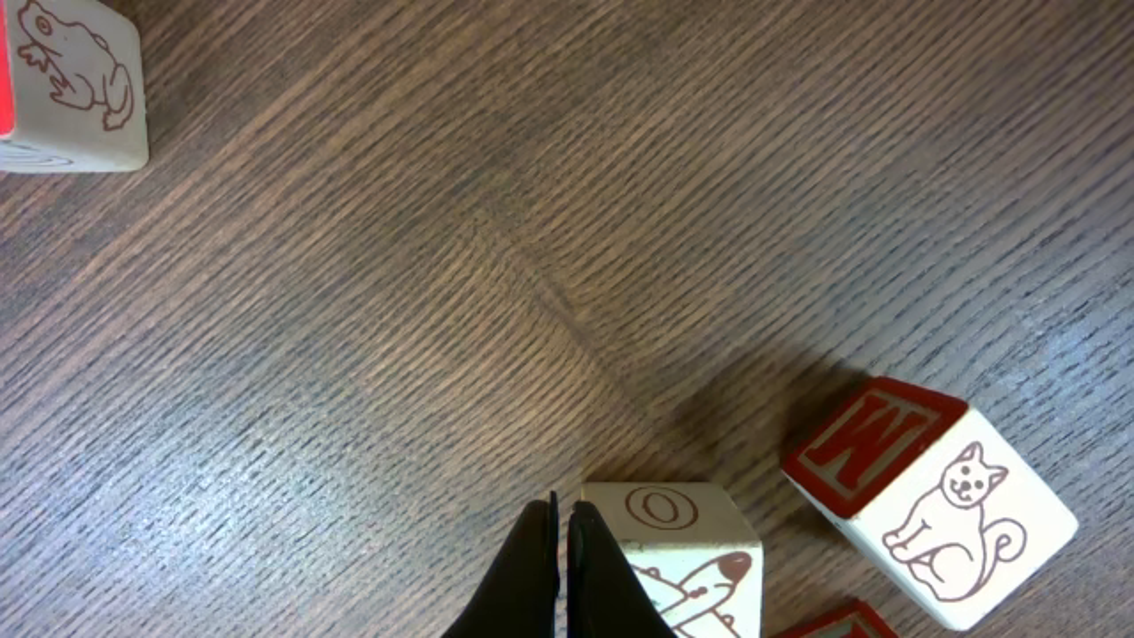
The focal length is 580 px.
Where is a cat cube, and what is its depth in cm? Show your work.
Location: (908, 468)
Edges: (868, 555), (997, 433)
Apparent size = √((997 − 868)² + (555 − 433)²) = 178 px
Real size ≈ 3.0 cm
Depth = focal length × real size ÷ apparent size = 580 × 3.0 ÷ 178 = 9.8 cm
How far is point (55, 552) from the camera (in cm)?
12.9
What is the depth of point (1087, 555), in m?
0.13
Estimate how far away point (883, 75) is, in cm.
12.1
